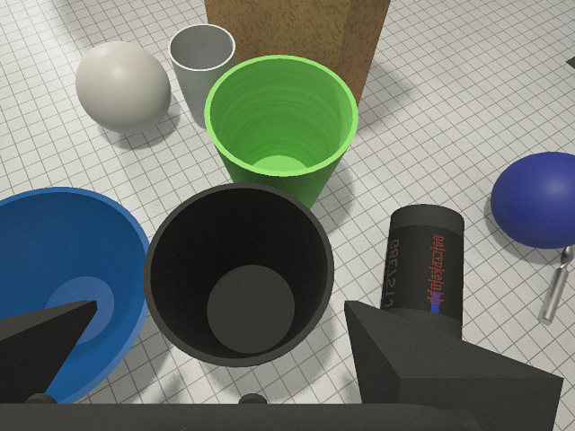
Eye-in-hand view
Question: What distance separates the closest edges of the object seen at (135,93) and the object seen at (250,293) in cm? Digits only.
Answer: 11.6

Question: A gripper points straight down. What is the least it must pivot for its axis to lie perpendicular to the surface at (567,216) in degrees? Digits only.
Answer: 49

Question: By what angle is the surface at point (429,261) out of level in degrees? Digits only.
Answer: 11

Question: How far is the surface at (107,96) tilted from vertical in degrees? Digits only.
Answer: 39

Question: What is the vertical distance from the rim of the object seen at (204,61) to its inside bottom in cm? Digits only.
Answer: 6.5

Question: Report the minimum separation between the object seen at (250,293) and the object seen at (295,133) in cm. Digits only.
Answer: 1.1

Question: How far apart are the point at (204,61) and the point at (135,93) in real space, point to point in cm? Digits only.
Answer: 6.7

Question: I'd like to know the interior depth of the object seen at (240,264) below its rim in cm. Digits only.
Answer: 9.4

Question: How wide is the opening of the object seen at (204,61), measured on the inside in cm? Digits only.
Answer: 4.3

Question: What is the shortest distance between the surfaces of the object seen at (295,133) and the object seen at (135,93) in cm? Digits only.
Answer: 6.5

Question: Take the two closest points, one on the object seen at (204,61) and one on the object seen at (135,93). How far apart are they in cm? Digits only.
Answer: 0.7

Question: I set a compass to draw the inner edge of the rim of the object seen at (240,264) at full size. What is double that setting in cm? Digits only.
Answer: 7.7

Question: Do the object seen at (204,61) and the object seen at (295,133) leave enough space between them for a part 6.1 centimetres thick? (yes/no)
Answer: no

